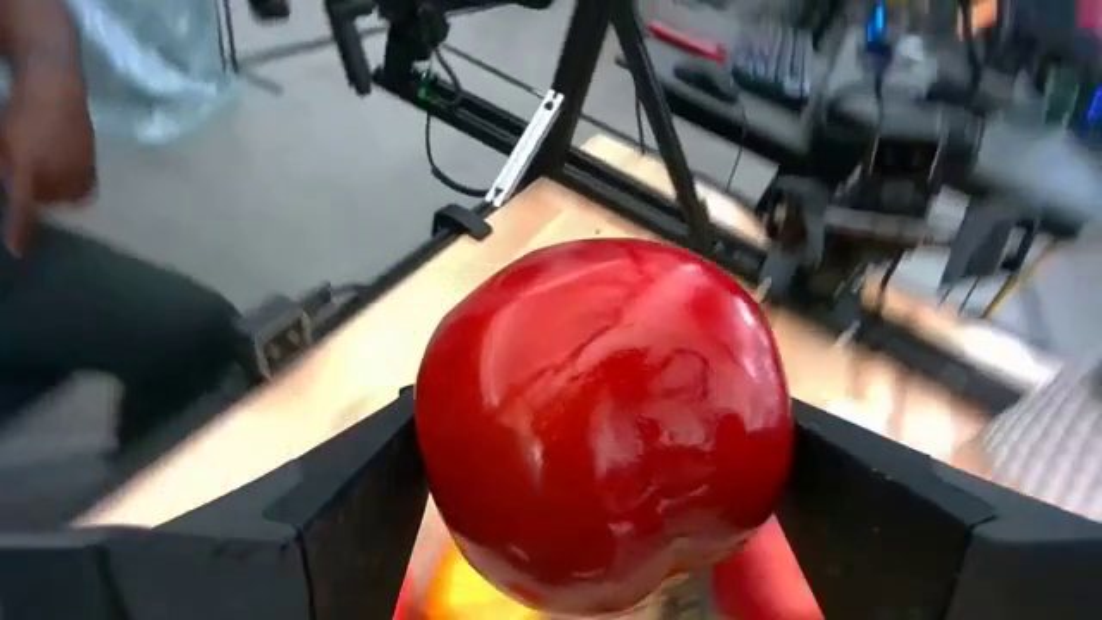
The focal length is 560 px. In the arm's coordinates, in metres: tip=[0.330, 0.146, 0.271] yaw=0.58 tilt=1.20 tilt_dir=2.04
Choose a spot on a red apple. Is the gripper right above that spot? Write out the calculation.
Red apple: pixel (601, 422)
Spot straight below the gripper: (601, 407)
Gap right in the image ≈ -0.010 m
Gap up in the image ≈ -0.023 m
Image right, in the arm's axes = (cos(yaw), sin(yaw)) = (cos(0.58), sin(0.58)) = (0.836, 0.548)
Image up, in the arm's axes = (-sin(yaw), cos(yaw)) = (-0.548, 0.836)
Move = gap right * image right + gap up * image up = -0.010 * (0.836, 0.548) + (-0.023) * (-0.548, 0.836) = (0.004, -0.025) m
Target = tip + move = (0.330, 0.146) + (0.004, -0.025) = (0.334, 0.121) m
Distance to move = sqrt(0.004^2 + (-0.025)^2) = 0.025 m
Lined up (within 0.02 m)? 0.025 >= 0.02, so no
